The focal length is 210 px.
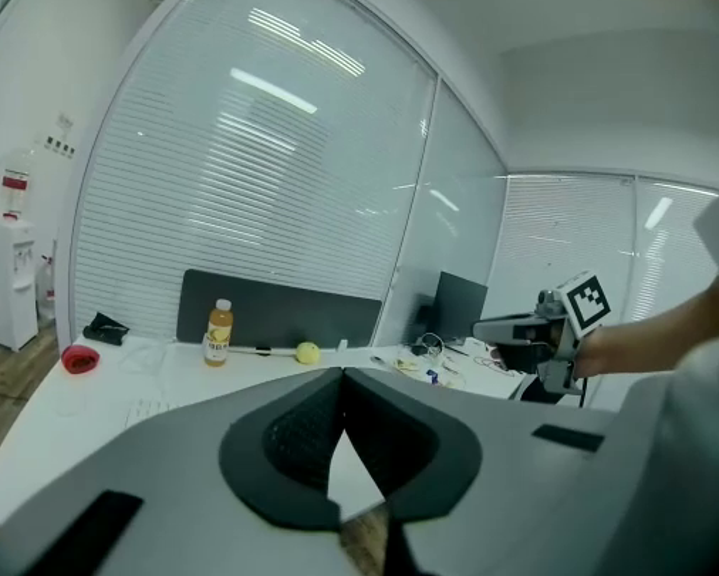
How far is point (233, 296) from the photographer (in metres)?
0.594

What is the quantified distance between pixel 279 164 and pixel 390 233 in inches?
21.57

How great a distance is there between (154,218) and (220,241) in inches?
7.95

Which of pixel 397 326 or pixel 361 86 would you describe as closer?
pixel 361 86

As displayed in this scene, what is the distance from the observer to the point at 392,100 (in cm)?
75.3

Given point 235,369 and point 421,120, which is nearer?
point 235,369

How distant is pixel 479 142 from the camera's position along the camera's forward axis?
1.251m

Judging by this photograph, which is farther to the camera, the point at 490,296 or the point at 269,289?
the point at 490,296

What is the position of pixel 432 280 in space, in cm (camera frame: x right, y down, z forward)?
(42.7, -3.7, 122.7)

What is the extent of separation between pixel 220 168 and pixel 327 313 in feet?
2.014

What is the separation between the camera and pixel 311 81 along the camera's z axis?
1.775 ft

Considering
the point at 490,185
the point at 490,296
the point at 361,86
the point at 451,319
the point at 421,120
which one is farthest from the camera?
the point at 490,296

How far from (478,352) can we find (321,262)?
4.171 ft

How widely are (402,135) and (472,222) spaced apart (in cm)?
83.2

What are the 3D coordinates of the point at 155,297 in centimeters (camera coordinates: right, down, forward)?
(-57.9, 4.4, 46.6)

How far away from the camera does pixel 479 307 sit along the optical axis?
135.3 cm

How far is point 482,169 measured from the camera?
52.53 inches

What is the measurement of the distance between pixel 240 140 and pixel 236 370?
68.0 centimetres

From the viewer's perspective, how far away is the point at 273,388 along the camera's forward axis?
0.085 meters

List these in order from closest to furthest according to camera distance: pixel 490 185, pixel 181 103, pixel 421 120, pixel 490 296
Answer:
pixel 181 103
pixel 421 120
pixel 490 185
pixel 490 296

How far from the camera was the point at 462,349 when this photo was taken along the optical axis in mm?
1385

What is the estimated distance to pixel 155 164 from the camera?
37.1 centimetres

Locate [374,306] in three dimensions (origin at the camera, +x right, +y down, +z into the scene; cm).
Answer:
(6.7, 8.3, 96.0)
